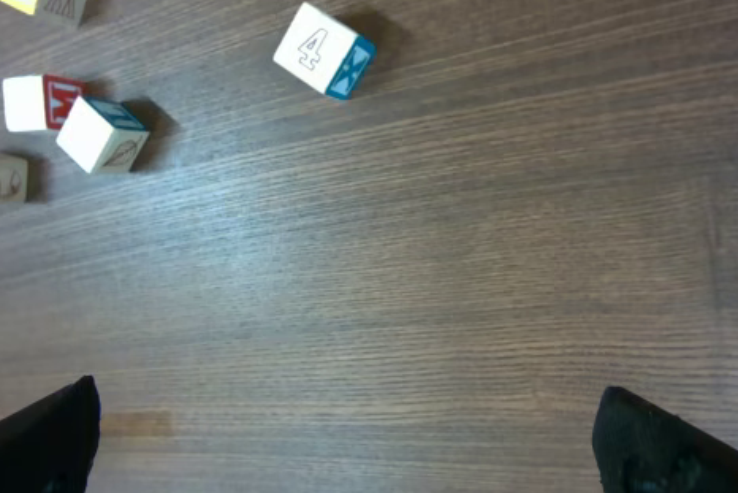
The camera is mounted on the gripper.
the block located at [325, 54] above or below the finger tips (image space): above
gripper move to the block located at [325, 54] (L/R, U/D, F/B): 10 millimeters to the left, 44 millimeters up, 165 millimeters forward
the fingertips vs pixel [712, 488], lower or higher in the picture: higher
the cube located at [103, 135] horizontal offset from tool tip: 129 millimeters to the left
